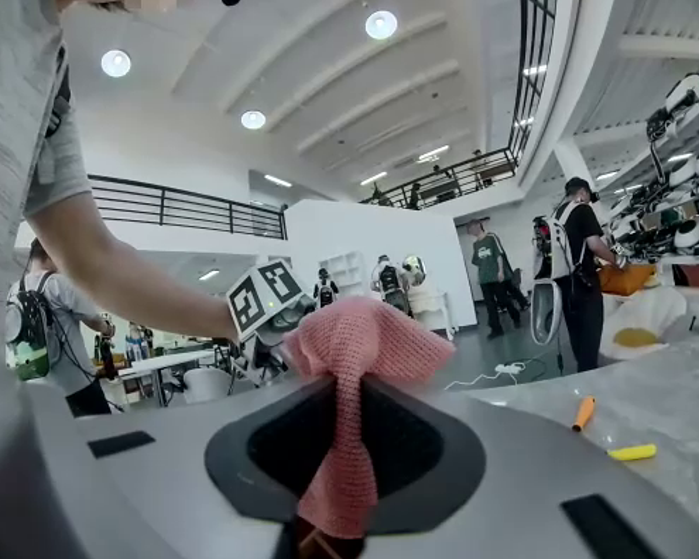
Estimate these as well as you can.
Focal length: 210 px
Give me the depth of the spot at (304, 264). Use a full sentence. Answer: Relative to the camera, the spot at (304, 264) sits at a depth of 5.1m.
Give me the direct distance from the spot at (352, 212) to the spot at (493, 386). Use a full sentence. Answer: distance from the spot at (352, 212) to the spot at (493, 386) is roughly 3.9m
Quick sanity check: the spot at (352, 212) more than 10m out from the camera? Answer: no
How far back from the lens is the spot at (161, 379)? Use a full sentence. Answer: From where the picture was taken, the spot at (161, 379) is about 1.5m away.
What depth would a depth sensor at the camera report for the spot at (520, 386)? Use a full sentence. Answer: The spot at (520, 386) has a depth from the camera of 0.4m.
